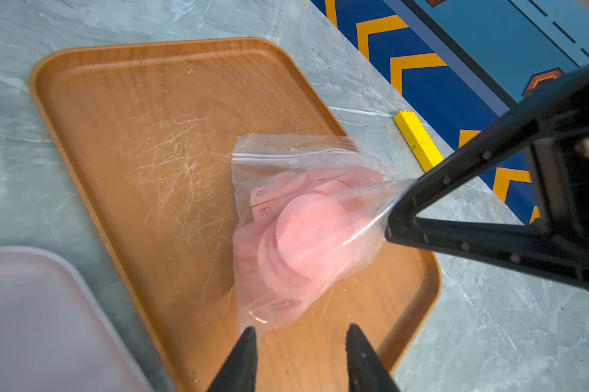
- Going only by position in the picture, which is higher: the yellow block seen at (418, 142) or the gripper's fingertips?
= the yellow block seen at (418, 142)
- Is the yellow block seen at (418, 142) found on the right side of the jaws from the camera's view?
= yep
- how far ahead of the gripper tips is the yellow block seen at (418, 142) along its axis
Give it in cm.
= 24.8
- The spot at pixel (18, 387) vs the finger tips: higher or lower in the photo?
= lower
